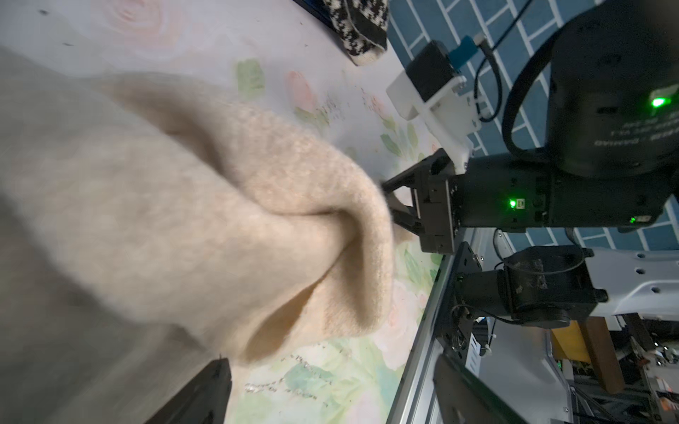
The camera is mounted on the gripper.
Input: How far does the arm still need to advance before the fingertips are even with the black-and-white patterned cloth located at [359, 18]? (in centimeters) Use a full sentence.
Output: Along the tool axis, the black-and-white patterned cloth located at [359, 18] sits beyond the tool tip by 32.2 cm.
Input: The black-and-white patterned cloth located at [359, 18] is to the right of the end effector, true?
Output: yes
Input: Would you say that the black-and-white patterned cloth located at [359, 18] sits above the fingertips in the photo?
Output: Yes.
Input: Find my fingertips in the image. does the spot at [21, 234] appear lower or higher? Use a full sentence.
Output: The spot at [21, 234] is higher in the image.
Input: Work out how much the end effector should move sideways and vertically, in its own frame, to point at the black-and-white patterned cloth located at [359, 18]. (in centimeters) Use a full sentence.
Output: The in-plane displacement from the gripper axis to the black-and-white patterned cloth located at [359, 18] amounts to 3.5 cm to the right and 17.2 cm up.
